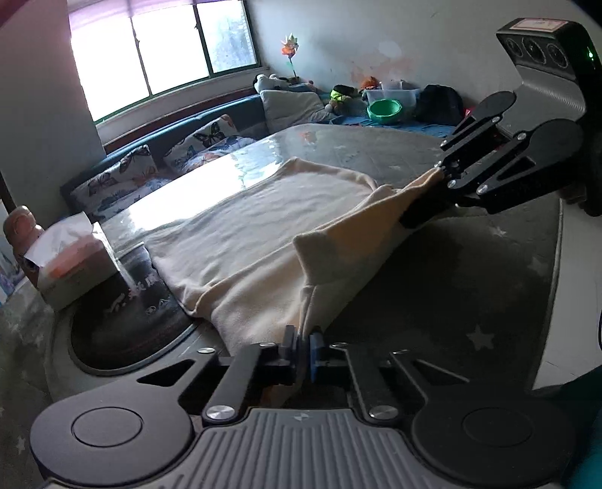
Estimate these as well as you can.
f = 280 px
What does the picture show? Two black grippers are handling a cream piece of fabric on a grey table in a room with a window and cushions.
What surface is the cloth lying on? A shiny grey tabletop with stars
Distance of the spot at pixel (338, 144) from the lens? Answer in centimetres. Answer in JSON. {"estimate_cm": 52.8}
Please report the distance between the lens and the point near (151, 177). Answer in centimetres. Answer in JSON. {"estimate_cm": 153.4}
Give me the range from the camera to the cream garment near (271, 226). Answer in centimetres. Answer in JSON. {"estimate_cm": 31.6}
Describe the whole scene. Two black robotic grippers hold a cream cloth that is partly spread over a shiny grey table with a star pattern. A tissue box and a dark round panel are on the left side of the table. Behind it are patterned cushions under a bright window, along with a green bowl, a plastic tub and other items against the wall.
